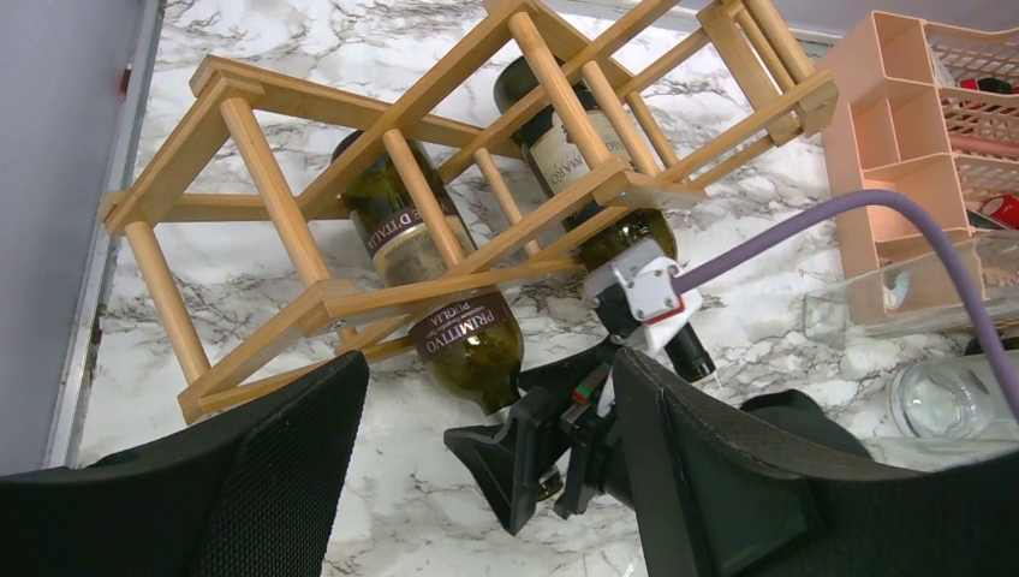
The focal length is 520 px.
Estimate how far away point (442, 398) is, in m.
0.445
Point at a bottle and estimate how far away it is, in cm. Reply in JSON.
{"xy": [553, 156], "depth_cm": 40.2}
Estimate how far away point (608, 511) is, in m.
0.450
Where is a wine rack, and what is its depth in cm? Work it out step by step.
Position in the image: (791, 90)
Edges: (137, 260), (795, 43)
Size in the image = √((795 − 137)² + (260 − 43)²) = 693 px
Physical size ≈ 38.9 cm
Depth = focal length × physical size ÷ size in the image = 520 × 38.9 ÷ 693 = 29.2 cm
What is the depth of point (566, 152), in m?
0.396
